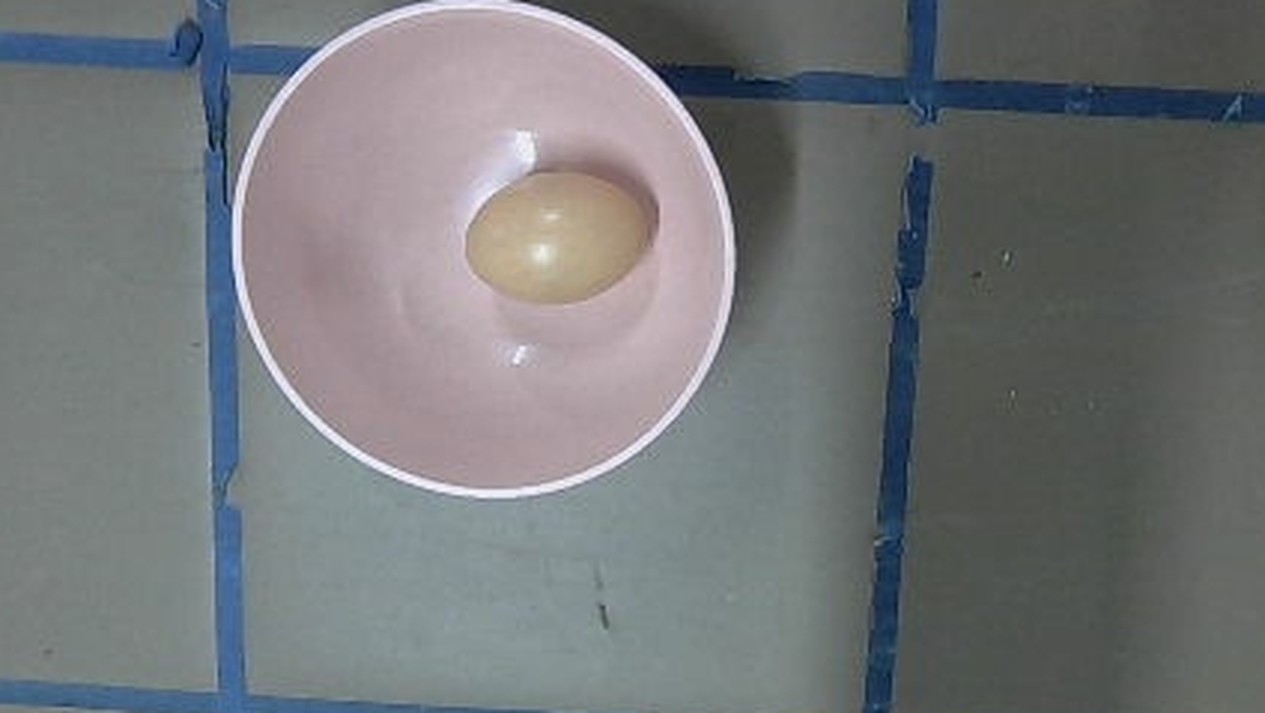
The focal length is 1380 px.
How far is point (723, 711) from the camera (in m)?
0.509
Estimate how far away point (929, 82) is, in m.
0.458
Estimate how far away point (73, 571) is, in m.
0.502
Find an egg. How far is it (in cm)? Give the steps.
Pixel: (556, 234)
Edges: (466, 237), (648, 237)
Size in the image = 648 - 466 = 182 px
Actual size ≈ 5.9 cm
Depth = focal length * actual size / size in the image = 1380 * 5.9 / 182 = 44.7 cm
